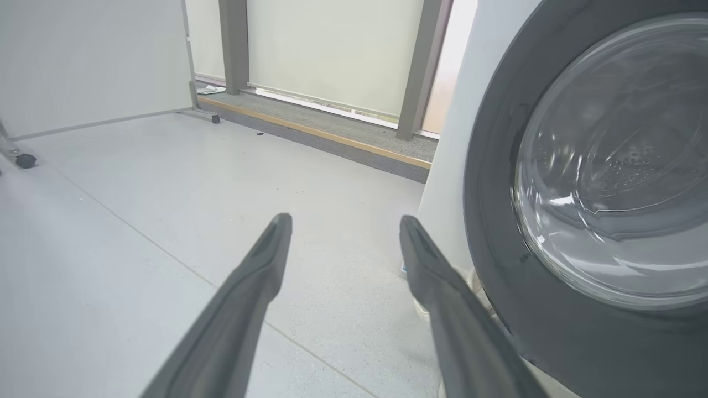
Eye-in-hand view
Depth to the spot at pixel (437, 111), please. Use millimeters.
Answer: about 1485 mm
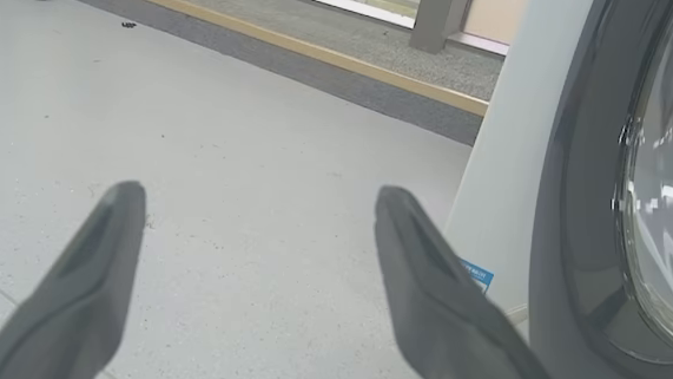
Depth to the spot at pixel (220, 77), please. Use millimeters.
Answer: about 1489 mm
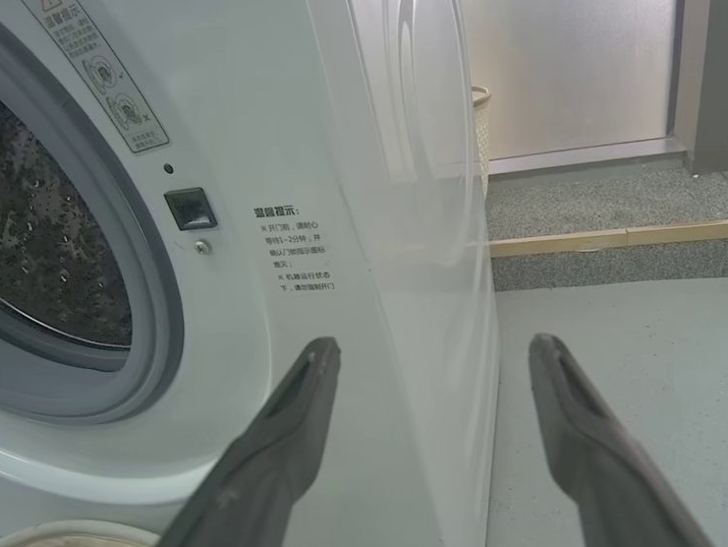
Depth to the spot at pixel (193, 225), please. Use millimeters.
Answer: about 277 mm
